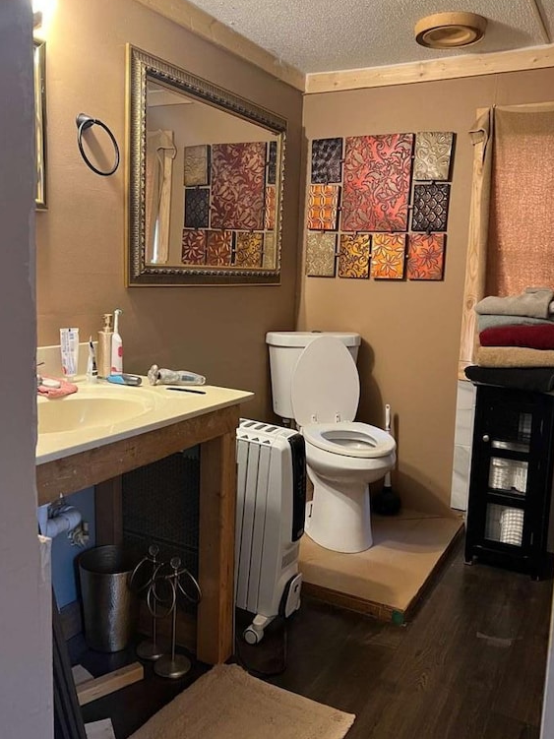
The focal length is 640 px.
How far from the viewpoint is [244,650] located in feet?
6.95

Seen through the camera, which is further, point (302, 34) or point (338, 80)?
point (338, 80)

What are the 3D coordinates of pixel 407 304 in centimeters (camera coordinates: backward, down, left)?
(-313, -32, -64)

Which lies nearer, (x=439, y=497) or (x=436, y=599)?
(x=436, y=599)

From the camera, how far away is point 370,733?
5.76 feet

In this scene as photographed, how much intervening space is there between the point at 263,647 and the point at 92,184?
161 centimetres

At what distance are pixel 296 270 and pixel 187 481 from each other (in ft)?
5.28

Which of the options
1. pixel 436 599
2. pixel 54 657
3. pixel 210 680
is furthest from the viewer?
pixel 436 599

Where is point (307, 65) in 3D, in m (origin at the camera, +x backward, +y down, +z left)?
(-3.03, -1.44, -0.15)

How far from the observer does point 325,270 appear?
3.28 m

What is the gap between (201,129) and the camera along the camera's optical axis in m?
2.51

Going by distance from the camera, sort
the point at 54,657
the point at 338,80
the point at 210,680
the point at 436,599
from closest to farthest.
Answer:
the point at 54,657 → the point at 210,680 → the point at 436,599 → the point at 338,80

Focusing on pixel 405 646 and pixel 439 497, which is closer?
pixel 405 646

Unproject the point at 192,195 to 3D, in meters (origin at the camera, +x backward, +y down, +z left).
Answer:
(-2.54, -0.69, 0.33)

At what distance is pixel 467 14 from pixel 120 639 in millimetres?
2529

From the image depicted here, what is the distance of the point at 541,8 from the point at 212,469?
2.02 meters

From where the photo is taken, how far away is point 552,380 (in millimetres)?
2455

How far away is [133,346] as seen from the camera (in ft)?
7.58

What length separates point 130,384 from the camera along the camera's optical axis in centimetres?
206

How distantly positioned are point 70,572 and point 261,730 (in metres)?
0.80

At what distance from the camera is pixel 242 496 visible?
7.28 feet

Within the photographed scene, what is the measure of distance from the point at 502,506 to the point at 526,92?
178cm

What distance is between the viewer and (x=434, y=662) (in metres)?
2.09
